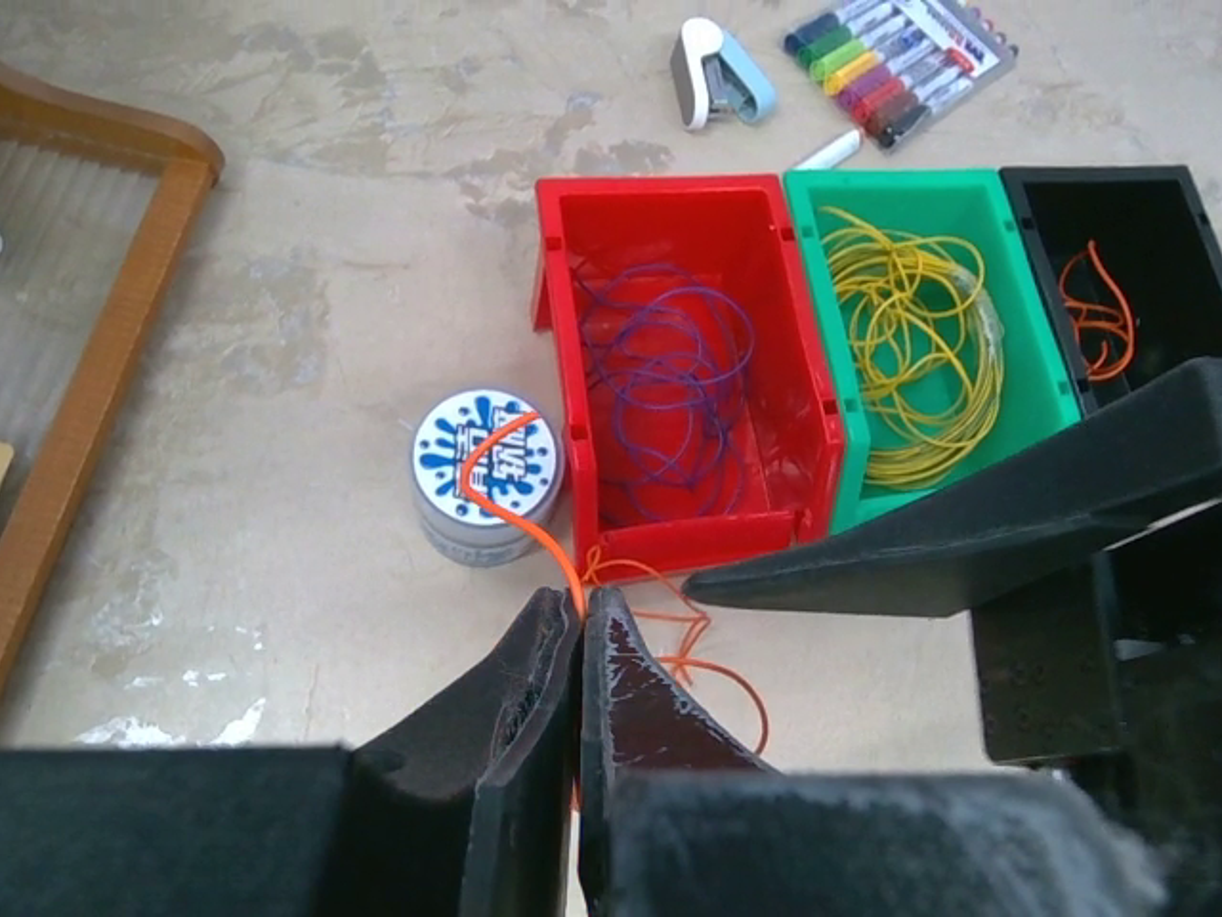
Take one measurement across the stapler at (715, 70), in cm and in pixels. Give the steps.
Physical size ≈ 4.9 cm
Endpoints: (675, 76), (756, 65)
Apparent size = sqrt((756 - 675)^2 + (76 - 65)^2) = 82 px
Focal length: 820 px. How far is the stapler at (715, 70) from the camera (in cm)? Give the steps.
Distance = focal length * physical size / apparent size = 820 * 4.9 / 82 = 49.0 cm
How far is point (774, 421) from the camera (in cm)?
40.9
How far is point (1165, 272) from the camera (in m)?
0.458
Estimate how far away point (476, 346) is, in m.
0.427
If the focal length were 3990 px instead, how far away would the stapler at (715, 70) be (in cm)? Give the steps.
Distance = focal length * physical size / apparent size = 3990 * 4.9 / 82 = 238.4 cm
